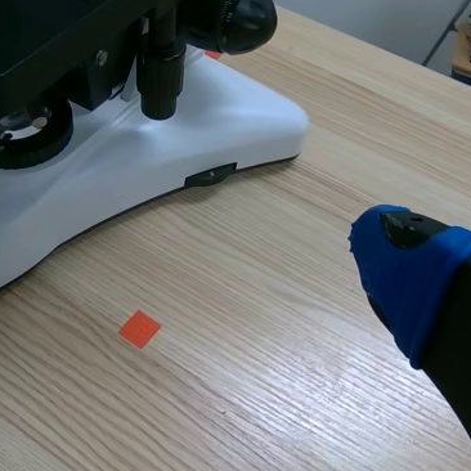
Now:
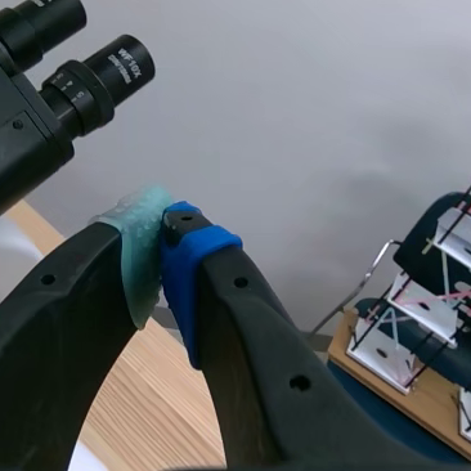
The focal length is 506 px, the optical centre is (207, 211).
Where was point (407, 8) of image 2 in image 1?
out of view
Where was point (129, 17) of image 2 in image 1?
out of view
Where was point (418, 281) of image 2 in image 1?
out of view
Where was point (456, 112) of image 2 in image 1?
out of view
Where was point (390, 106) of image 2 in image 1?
out of view
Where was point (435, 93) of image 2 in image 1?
out of view
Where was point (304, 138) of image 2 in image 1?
out of view
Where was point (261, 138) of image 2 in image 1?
out of view
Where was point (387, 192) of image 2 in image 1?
out of view
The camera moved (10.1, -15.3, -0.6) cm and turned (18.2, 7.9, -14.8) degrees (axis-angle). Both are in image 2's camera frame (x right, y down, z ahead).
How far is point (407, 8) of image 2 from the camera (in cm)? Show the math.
Match in image 1: out of view, so can't triangulate
Depth ≈ 105.4 cm
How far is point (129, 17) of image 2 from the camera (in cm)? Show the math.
Match in image 1: out of view, so can't triangulate
Depth ≈ 106.1 cm
